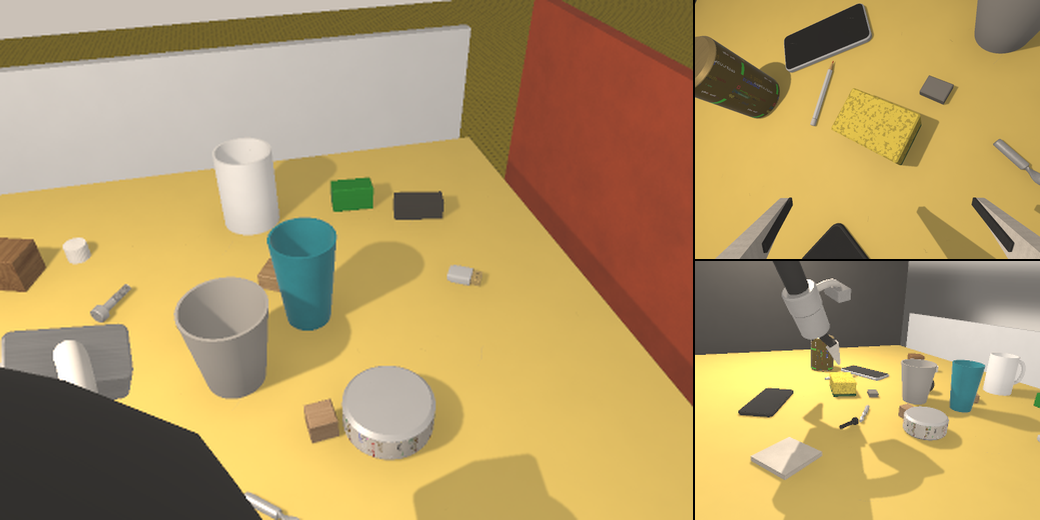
(1) What's the range from the camera to the sponge at pixel x=878, y=125? [cm]
Solution: 20.9
(2) farther from camera: point x=913, y=133 or the pencil at pixel x=822, y=96?
Solution: pencil at pixel x=822, y=96
(3) Guess how far the can at pixel x=732, y=80 is from the lens. [cm]
Solution: 23.7
